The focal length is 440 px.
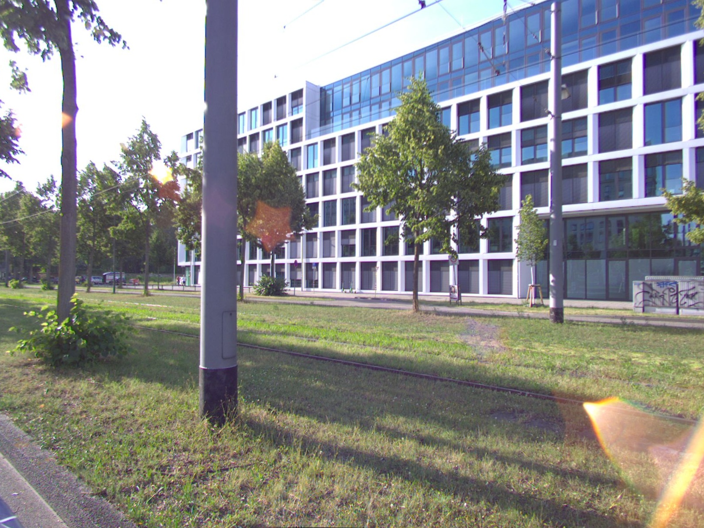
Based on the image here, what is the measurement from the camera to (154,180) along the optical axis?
26.8 m

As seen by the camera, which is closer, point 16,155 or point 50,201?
point 16,155

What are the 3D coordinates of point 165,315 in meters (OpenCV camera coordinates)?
(-6.57, 1.75, 15.04)

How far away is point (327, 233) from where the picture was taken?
162 feet

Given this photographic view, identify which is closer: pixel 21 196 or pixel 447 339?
pixel 447 339

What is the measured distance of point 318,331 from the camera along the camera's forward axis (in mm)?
10486

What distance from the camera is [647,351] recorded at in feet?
27.2

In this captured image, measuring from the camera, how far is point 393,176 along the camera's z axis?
1431 cm

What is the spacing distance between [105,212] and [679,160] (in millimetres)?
40965

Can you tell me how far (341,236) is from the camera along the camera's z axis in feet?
158

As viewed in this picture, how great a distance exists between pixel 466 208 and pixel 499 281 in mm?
25262

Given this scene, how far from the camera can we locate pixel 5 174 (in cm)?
1347

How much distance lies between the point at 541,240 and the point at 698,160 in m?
15.1

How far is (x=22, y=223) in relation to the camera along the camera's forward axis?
38.8 metres

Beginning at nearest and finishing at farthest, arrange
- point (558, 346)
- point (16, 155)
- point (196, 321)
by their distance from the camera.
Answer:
point (558, 346) < point (196, 321) < point (16, 155)

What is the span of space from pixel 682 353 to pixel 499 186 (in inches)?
246

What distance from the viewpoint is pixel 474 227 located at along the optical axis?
1471 cm

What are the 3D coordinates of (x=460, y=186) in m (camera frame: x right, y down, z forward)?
(3.31, -2.30, 13.74)

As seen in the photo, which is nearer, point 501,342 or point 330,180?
point 501,342

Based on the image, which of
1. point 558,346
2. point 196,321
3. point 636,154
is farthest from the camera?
point 636,154

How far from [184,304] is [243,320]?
28.2 ft

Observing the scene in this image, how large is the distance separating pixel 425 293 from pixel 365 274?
7251 mm

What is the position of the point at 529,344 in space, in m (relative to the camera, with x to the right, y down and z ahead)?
(3.48, 1.55, 8.92)
